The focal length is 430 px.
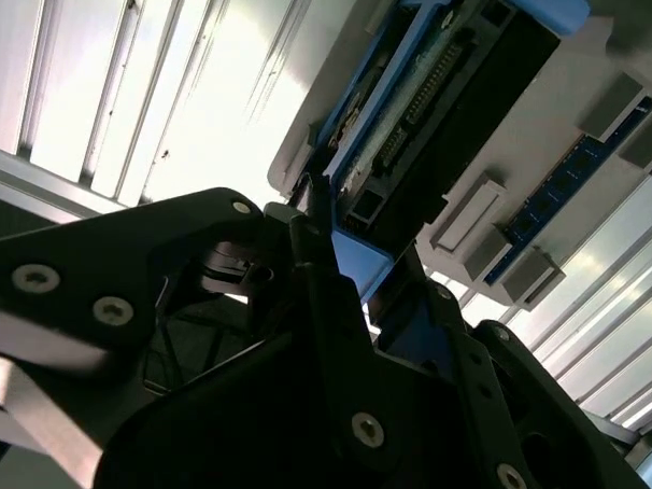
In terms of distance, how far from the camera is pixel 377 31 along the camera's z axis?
0.738 feet

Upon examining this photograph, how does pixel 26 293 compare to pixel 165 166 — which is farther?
pixel 165 166

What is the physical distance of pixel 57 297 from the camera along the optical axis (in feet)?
0.206

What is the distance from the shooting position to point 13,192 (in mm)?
280

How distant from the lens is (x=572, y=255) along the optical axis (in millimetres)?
306

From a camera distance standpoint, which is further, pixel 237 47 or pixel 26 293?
pixel 237 47

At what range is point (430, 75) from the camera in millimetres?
103

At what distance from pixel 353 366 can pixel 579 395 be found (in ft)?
1.283

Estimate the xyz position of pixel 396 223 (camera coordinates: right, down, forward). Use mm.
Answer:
(19, -6, 118)

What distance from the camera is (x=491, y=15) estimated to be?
0.305 feet

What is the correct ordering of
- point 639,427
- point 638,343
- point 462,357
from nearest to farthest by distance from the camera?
point 462,357
point 638,343
point 639,427

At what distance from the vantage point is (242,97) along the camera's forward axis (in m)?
0.255

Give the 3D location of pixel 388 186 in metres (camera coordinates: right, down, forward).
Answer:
(0.017, -0.015, 0.113)

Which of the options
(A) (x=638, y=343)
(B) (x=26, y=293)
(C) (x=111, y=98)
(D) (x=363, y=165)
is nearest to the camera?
(B) (x=26, y=293)

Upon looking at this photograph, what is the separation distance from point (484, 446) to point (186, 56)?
0.247m

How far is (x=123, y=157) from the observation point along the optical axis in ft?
0.896

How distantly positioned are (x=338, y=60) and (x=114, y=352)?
0.724ft

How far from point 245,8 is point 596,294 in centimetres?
31.4

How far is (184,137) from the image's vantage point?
267mm

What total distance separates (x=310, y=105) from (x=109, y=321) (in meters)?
0.214

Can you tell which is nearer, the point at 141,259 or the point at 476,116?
the point at 141,259

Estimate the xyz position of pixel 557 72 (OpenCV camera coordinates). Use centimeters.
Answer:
(13.0, -9.6, 23.8)

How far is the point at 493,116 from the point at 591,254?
0.847ft
